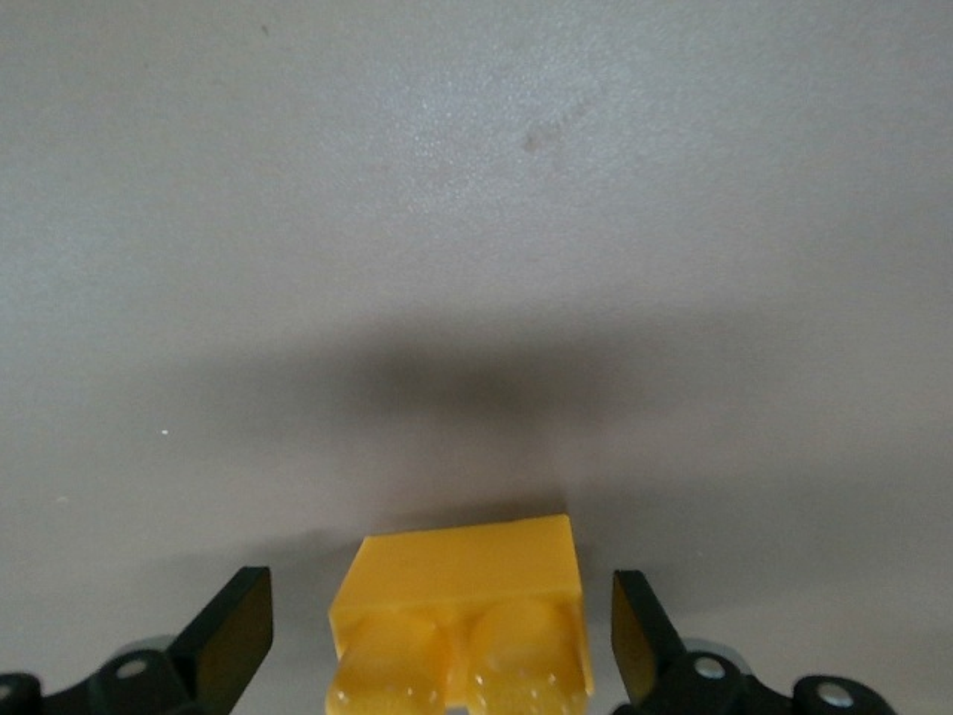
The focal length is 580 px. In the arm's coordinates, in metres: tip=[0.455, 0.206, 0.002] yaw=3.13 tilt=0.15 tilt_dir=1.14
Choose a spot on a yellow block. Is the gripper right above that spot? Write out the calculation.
Yellow block: pixel (448, 617)
Where the gripper would land: (444, 582)
Error right in the picture ≈ 0.004 m
Error up in the picture ≈ 0.008 m (measured parallel to the ground, though from here the point appears below the landing spot)
Picture right, in the arm's axes = (cos(yaw), sin(yaw)) = (cos(3.13), sin(3.13)) = (-1.000, 0.012)
Picture up, in the arm's axes = (-sin(yaw), cos(yaw)) = (-0.012, -1.000)
Move = error right × picture right + error up × picture up = 0.004 × (-1.000, 0.012) + 0.008 × (-0.012, -1.000) = (-0.004, -0.008) m
New position = tip + move = (0.455, 0.206) + (-0.004, -0.008) = (0.451, 0.198) m
Distance to move = √((-0.004)² + (-0.008)²) = 0.009 m
Lined up (within 0.02 m)? 0.009 < 0.02, so yes
